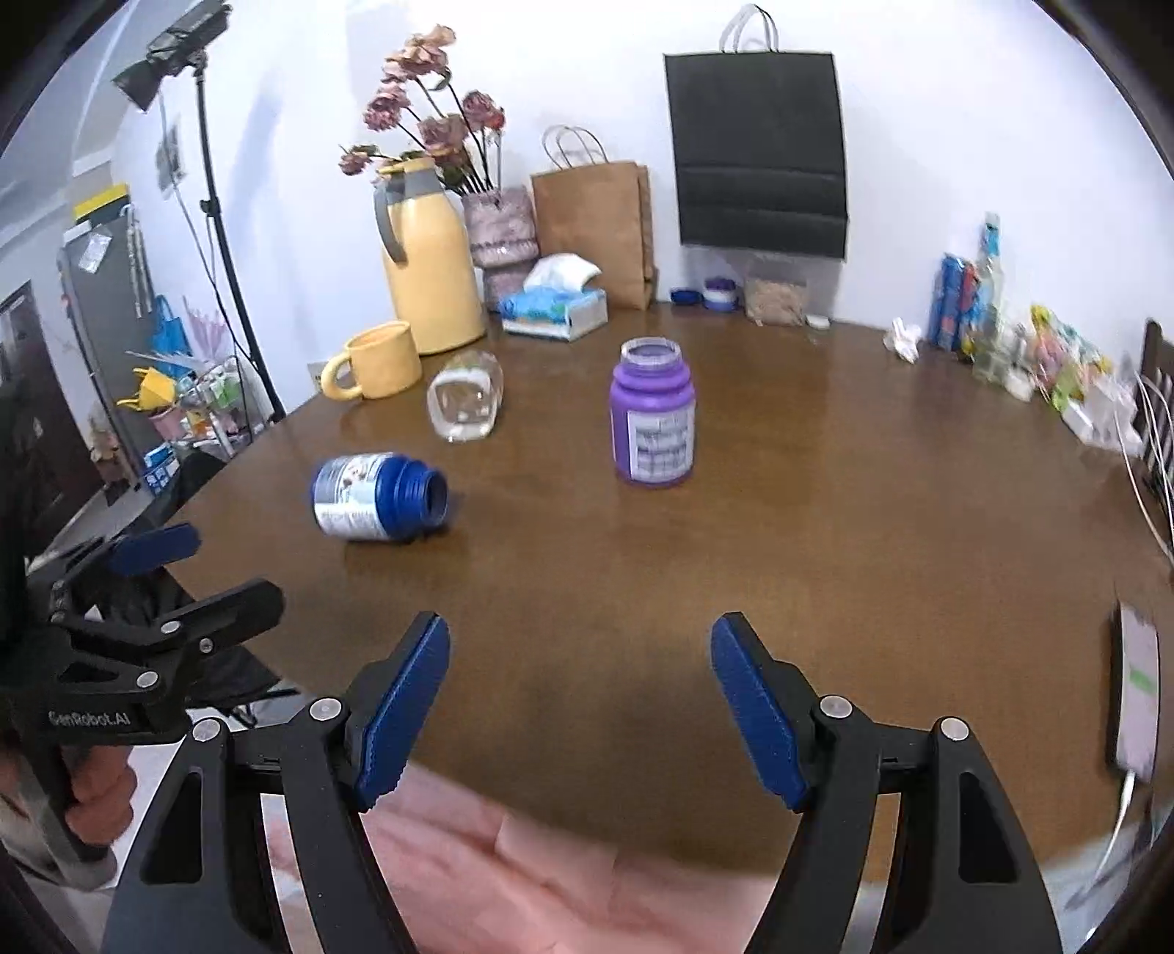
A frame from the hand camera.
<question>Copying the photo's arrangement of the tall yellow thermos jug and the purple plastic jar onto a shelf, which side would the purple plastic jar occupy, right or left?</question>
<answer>right</answer>
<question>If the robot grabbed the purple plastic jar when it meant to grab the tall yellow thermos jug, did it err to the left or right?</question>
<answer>right</answer>
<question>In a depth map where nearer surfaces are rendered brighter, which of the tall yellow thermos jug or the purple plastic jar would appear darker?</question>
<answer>the tall yellow thermos jug</answer>
